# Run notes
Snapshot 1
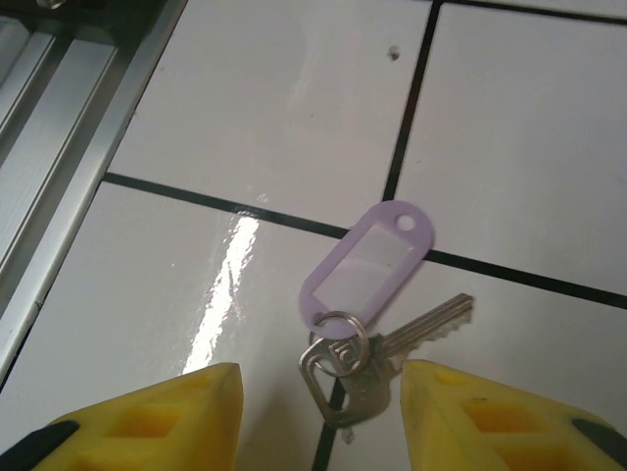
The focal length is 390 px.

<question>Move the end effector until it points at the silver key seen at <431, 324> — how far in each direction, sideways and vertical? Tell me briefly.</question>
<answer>It needs 32 mm to the right and 2 mm up.</answer>
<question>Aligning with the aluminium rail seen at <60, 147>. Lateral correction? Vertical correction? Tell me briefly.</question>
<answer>The move is 96 mm to the left and 40 mm up.</answer>
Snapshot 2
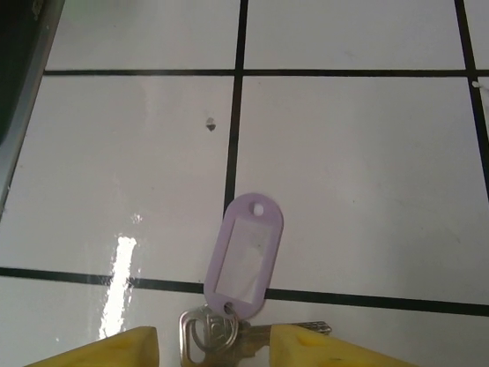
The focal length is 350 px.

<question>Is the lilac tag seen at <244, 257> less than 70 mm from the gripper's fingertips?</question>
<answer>yes</answer>
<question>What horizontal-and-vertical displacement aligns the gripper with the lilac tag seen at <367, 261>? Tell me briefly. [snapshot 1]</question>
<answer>The move is 14 mm to the right and 15 mm up.</answer>
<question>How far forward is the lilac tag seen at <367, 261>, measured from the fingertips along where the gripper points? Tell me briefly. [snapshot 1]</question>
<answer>It's 33 mm.</answer>
